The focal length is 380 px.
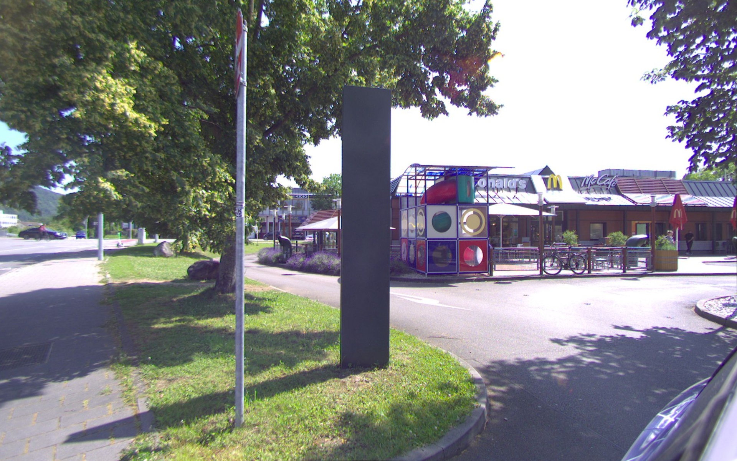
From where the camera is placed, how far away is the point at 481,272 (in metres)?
13.9

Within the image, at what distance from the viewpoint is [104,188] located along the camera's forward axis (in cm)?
323

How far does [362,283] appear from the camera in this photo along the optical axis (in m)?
12.2

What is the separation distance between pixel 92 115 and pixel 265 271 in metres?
14.2

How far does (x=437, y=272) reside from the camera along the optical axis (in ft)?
44.8

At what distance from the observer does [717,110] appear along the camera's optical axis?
7.65m

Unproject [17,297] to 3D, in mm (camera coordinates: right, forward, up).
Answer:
(-7061, 7767, -1391)

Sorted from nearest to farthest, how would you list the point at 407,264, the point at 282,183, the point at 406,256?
the point at 282,183 → the point at 407,264 → the point at 406,256

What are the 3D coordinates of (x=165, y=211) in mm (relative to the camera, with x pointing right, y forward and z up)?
(-2421, 4650, 178)

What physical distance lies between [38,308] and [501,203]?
19.4 metres

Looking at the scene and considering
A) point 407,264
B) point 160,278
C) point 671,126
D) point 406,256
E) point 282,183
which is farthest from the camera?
point 406,256

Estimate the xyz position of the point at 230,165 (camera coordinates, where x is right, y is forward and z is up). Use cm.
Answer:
(-181, 515, 79)

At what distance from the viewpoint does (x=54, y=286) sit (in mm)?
8934

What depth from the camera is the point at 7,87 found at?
3338 mm

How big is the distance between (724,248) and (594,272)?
75.5ft

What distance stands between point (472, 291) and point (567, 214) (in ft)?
63.3

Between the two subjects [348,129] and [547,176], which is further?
[547,176]

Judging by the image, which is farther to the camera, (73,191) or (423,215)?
(423,215)

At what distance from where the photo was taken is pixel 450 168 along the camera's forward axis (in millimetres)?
15797

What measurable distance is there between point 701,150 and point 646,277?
8039 millimetres

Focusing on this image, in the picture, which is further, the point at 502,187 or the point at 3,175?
the point at 502,187

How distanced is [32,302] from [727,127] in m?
14.4

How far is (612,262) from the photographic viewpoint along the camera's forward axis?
1691 centimetres
